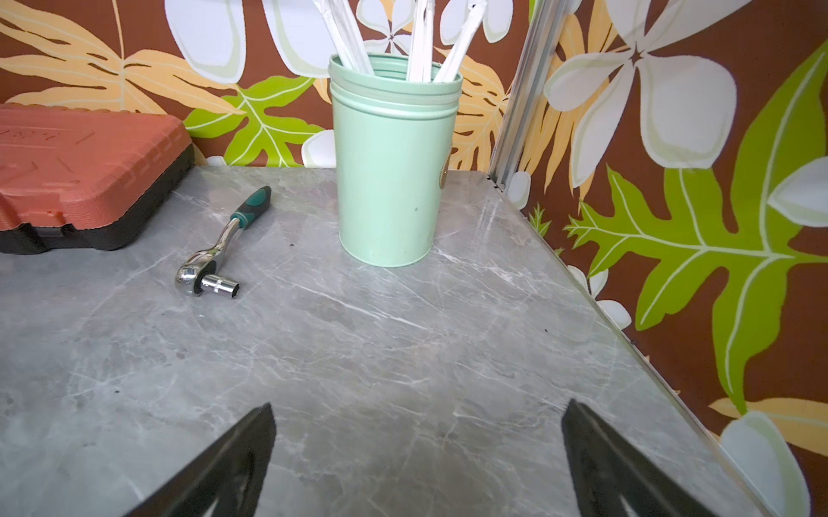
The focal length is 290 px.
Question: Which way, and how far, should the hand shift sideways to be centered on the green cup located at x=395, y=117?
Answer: 1.4 centimetres to the left

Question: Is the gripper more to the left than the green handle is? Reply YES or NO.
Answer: NO

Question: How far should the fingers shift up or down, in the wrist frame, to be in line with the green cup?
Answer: 7.9 centimetres up

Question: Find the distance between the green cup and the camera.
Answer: 20.6 centimetres

